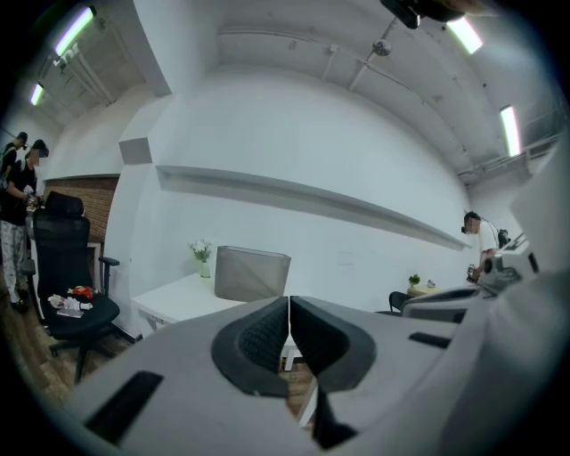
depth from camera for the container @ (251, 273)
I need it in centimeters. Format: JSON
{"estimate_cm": 56.8}

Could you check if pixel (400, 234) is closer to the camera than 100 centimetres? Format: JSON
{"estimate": false}

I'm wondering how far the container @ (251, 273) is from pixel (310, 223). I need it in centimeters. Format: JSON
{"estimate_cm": 62.4}

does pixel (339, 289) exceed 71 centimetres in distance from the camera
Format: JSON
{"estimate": true}

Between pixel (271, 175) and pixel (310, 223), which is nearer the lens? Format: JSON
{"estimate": "pixel (271, 175)"}

